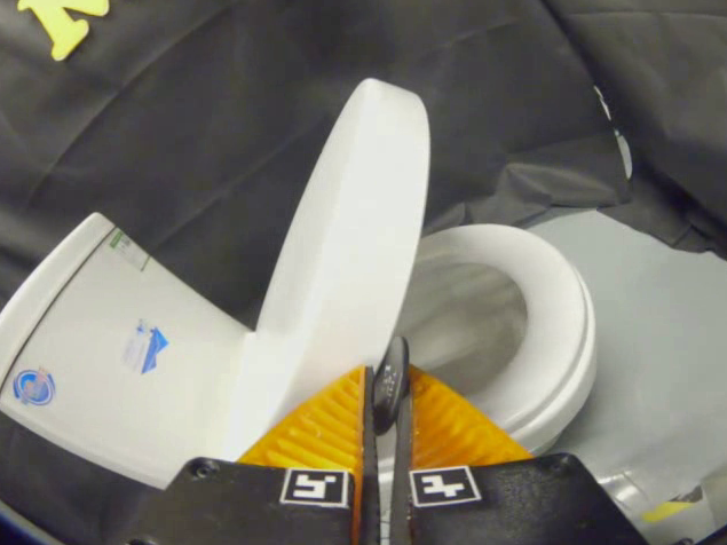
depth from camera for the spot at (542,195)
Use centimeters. I'd estimate 98 centimeters.
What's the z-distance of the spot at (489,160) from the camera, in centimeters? It's roughly 96 centimeters from the lens.
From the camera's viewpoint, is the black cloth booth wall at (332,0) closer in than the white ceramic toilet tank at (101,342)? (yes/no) no
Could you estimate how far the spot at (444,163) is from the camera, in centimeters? About 96 centimeters from the camera.
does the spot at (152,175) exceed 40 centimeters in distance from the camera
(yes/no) yes
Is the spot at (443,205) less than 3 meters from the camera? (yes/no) yes
